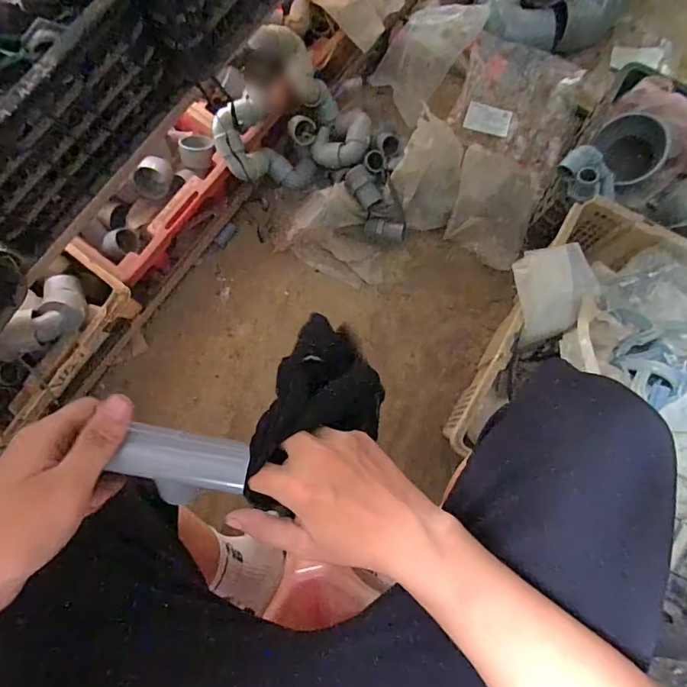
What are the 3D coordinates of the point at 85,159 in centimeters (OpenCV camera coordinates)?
(-31.4, -22.4, 55.9)

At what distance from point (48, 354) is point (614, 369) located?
90.6 centimetres

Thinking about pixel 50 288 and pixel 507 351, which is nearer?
pixel 507 351

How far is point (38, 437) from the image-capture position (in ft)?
0.856

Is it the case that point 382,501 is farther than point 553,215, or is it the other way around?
point 553,215

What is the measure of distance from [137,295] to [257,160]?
0.367 metres

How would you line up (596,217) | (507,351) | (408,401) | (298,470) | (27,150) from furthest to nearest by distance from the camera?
1. (408,401)
2. (596,217)
3. (507,351)
4. (27,150)
5. (298,470)

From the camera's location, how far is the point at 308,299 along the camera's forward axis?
3.242 feet

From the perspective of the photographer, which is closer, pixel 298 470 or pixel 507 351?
pixel 298 470

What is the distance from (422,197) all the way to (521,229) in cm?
25.7

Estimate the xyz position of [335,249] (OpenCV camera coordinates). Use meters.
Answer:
(-0.017, -0.197, 0.959)

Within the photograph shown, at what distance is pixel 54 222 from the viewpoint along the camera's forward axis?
580 mm

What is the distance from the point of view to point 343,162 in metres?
0.939

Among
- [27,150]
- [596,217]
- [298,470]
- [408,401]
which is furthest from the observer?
[408,401]

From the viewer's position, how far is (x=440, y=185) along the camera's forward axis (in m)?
0.920

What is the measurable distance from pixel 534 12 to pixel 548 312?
69.2 centimetres

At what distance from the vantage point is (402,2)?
3.454 feet

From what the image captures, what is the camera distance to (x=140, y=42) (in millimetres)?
506

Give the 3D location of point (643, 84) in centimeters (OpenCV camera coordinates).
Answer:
(56.1, -48.4, 85.7)

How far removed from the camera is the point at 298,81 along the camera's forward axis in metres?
0.855

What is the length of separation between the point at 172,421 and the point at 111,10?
0.695 metres

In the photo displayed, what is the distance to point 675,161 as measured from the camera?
892mm

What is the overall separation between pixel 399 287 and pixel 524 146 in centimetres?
42.8
